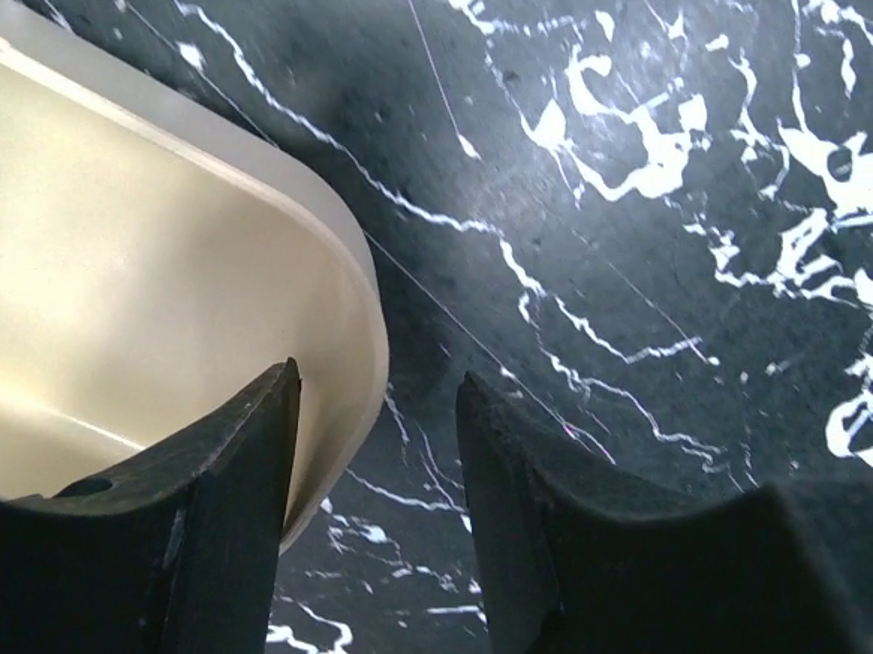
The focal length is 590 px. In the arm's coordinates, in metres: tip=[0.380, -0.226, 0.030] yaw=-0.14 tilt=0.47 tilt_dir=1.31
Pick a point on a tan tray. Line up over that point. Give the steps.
Tan tray: at (93, 273)
Where the gripper would land: (375, 380)
Offset right in the image ≈ -0.070 m
Offset up in the image ≈ 0.025 m
Image right, in the arm's axes = (cos(yaw), sin(yaw)) = (cos(-0.14), sin(-0.14)) = (0.990, -0.140)
Image up, in the arm's axes = (-sin(yaw), cos(yaw)) = (0.140, 0.990)
Move = offset right × image right + offset up × image up = -0.070 × (0.990, -0.140) + 0.025 × (0.140, 0.990) = (-0.066, 0.035) m
Goal = tip + move = (0.380, -0.226) + (-0.066, 0.035) = (0.314, -0.191) m
Distance to move = √((-0.066)² + 0.035²) = 0.075 m
Lined up before moving (within 0.02 m)? 0.075 ≥ 0.02, so no
